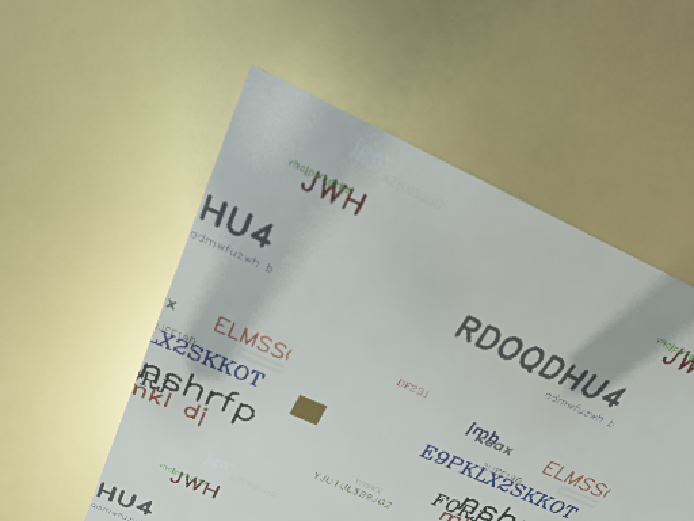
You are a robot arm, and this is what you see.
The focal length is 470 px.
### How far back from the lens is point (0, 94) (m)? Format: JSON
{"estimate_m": 0.112}

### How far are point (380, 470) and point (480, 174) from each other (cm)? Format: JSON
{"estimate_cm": 9.6}

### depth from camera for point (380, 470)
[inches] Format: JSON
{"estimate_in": 5.8}

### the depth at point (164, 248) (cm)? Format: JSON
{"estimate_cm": 12.4}

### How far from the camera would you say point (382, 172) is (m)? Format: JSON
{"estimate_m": 0.114}

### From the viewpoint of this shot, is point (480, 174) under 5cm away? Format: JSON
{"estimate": false}

